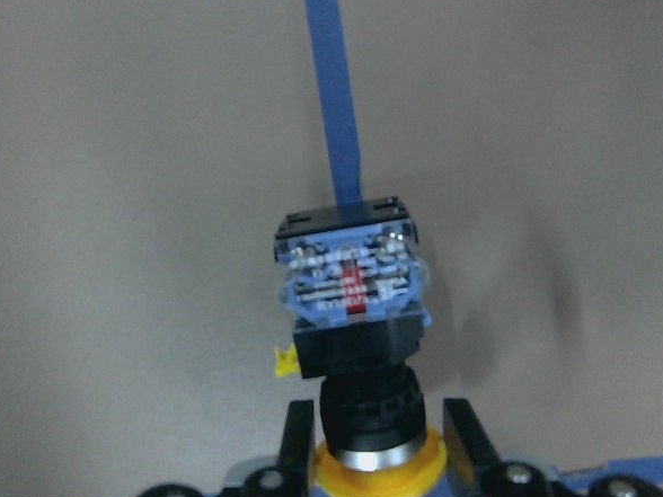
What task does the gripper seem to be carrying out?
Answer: It seems to be gripping or handling an electrical switch-like part over a plain grey surface.
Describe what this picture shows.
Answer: A black gripper at the bottom edge is at a yellow-collared black part with a blue, see-through switch-like block on top, and a blue strip runs beyond it across a grey surface.
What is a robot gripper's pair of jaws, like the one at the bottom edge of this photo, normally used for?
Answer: It is normally used for grasping and holding objects.
Tell me the distance from the camera to the point at (x=141, y=376).
Answer: ~0.186 m.
How far is the point at (x=265, y=43) from where the picture was taken?
Answer: ~0.160 m.
Which is closer to the camera if you compare the spot near (x=354, y=310) and the point at (x=504, y=107)?
Answer: The spot near (x=354, y=310).
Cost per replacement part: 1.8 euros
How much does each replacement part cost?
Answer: Each replacement part costs 1.8 euros.
